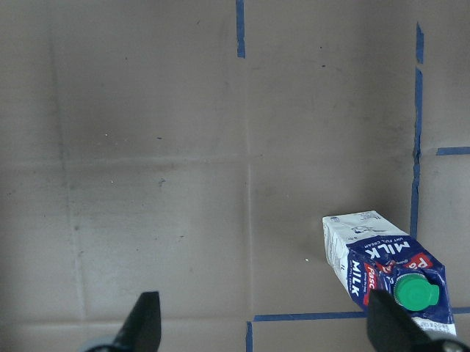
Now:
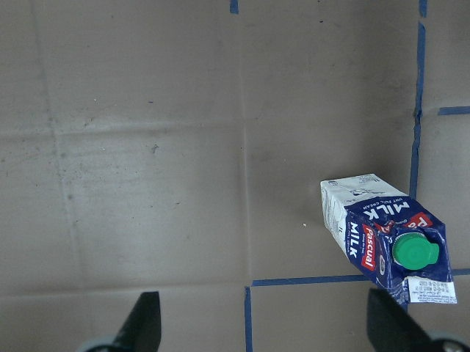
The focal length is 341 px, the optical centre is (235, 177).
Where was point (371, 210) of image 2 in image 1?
[373, 249]
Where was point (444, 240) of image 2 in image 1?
[444, 282]
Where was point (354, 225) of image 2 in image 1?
[356, 263]
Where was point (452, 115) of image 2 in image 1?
[450, 155]
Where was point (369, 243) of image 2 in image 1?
[371, 282]
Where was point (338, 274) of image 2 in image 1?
[341, 311]
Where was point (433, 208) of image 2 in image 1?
[434, 247]
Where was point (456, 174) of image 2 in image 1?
[456, 212]
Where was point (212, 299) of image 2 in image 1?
[213, 334]
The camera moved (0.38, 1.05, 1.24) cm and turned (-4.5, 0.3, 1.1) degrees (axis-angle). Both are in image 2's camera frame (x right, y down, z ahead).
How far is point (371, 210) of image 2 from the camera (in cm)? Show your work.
Match in image 1: (373, 249)
Lens distortion: small
With the camera's turn undone = (373, 249) rotated by (4.5, -0.3, -1.1) degrees = (370, 219)
Parallax in y = 219 − 210 = 9 px, too small to triangulate
Depth ≈ 34.6 cm
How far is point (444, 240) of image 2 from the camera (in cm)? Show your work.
Match in image 1: (444, 282)
Lens distortion: small
With the camera's turn undone = (444, 282) rotated by (4.5, -0.3, -1.1) degrees = (439, 249)
Parallax in y = 249 − 240 = 9 px, too small to triangulate
Depth ≈ 28.8 cm
